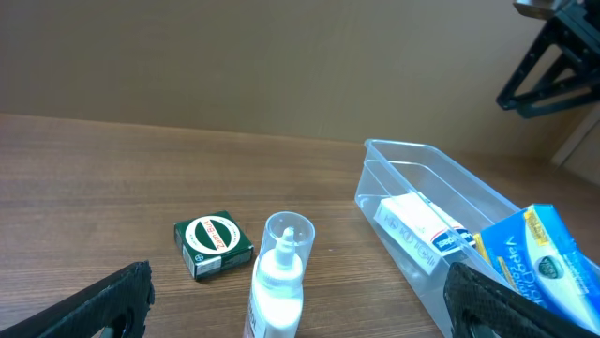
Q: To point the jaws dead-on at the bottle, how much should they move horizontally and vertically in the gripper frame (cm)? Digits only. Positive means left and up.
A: (1.3, -7.7)
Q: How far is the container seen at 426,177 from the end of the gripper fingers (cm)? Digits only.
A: 45.0
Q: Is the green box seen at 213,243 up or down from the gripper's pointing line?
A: down
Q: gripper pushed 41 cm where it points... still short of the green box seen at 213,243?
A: nope
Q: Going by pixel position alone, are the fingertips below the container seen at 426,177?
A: yep
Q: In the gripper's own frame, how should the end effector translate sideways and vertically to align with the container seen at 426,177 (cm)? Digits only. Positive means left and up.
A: (-20.5, -15.7)
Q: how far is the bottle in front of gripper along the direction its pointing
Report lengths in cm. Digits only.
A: 5.6
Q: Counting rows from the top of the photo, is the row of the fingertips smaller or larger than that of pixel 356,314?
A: smaller
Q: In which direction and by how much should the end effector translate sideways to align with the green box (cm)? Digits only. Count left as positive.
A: 8.9
